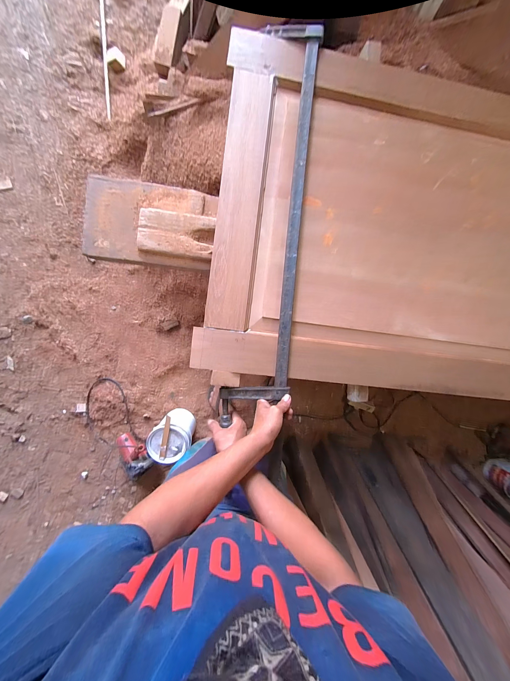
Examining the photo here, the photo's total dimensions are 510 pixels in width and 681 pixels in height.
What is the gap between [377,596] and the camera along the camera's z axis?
0.327m

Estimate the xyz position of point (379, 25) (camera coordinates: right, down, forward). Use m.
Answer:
(0.362, -0.912, 0.697)

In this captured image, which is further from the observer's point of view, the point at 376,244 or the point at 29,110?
the point at 29,110

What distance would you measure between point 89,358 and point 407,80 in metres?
1.584

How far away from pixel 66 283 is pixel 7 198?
1.518 ft

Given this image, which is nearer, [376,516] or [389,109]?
[389,109]

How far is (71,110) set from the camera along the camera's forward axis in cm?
113.4

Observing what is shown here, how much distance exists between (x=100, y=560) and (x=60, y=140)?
1667 millimetres

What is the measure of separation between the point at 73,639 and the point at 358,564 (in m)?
1.110

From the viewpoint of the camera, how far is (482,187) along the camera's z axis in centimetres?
63.6

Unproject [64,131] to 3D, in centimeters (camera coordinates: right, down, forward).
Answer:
(-90.3, -99.0, 114.3)

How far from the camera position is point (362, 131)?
1.973ft

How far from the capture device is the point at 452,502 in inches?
51.33

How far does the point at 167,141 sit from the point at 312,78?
58.8cm

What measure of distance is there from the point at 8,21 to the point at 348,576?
7.544 feet

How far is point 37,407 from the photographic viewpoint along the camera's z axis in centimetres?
125.2

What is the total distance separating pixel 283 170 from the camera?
585mm

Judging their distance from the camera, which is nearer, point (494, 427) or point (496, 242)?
point (496, 242)

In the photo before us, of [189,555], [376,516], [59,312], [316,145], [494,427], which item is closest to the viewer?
[189,555]

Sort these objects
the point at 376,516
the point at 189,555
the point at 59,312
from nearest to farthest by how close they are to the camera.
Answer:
the point at 189,555 → the point at 376,516 → the point at 59,312

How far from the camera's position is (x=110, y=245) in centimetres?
60.9

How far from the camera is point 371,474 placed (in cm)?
128.7

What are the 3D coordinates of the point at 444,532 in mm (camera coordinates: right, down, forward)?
(860, 870, 1091)
